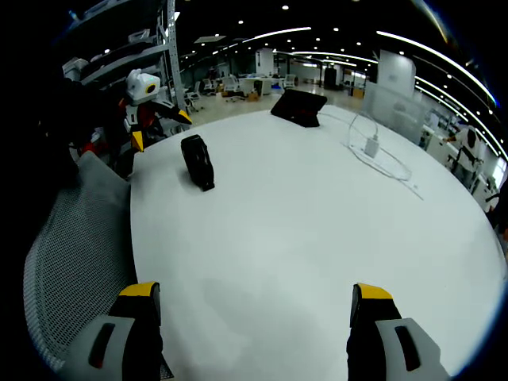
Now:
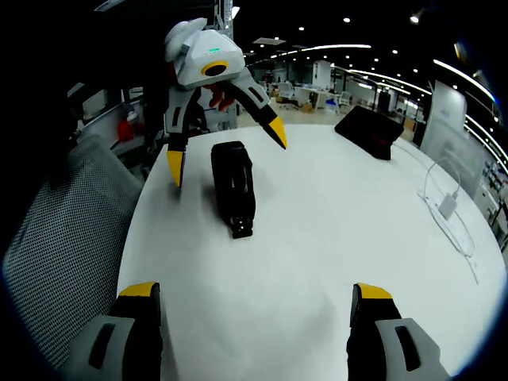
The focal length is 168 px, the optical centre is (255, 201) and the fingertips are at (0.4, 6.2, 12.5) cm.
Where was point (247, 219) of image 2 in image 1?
[212, 179]
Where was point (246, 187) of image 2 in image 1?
[205, 160]
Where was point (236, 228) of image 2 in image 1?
[206, 186]
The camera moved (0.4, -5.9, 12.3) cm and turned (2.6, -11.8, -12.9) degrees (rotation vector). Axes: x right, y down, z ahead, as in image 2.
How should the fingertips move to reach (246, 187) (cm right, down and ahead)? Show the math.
Same point in image 1: (205, 160)
Lens distortion: too large to triangulate
Depth by eye: about 18.8 cm
Right of the camera = (x - centre x) * depth / focal length = (246 - 255) * 18.8 / 168 = -1.0 cm
Down from the camera = (y - centre y) * depth / focal length = (187 - 201) * 18.8 / 168 = -1.6 cm
Offset = (right, down, depth) - fingertips = (-1.0, -1.6, 18.8) - (0.4, 6.2, 12.5) = (-1.4, -7.8, 6.3) cm
Would closing now pinch that exact spot? no
